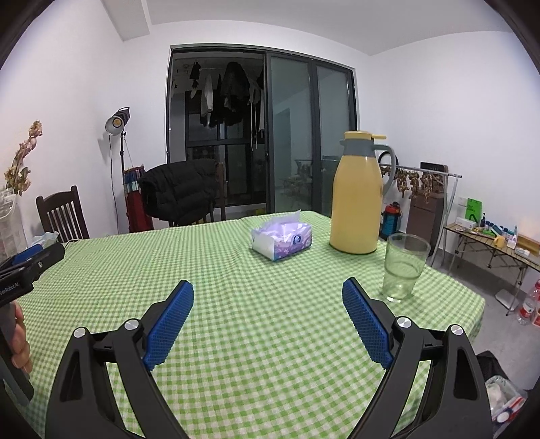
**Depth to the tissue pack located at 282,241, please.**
About 465mm.

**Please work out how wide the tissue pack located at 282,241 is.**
About 104mm.

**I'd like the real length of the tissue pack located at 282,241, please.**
About 160mm.

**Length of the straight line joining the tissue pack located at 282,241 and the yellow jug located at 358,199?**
About 205mm.

